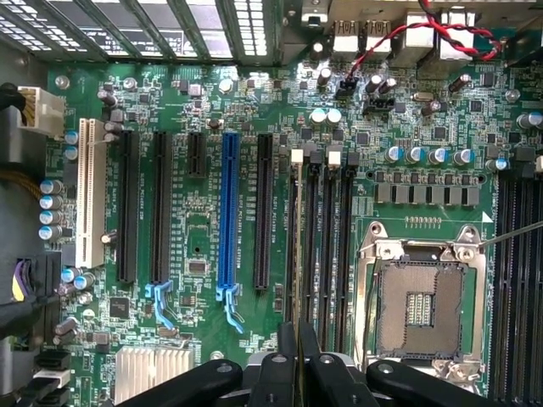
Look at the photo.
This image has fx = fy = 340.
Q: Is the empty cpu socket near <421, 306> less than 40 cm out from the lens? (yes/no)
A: yes
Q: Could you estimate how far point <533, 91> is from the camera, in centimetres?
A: approx. 19.9 cm
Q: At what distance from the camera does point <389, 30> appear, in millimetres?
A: approx. 185 mm
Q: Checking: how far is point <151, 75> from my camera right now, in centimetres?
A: approx. 20.4 cm
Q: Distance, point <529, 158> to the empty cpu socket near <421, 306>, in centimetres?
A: approx. 10.7 cm
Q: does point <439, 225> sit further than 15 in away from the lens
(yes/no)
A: no
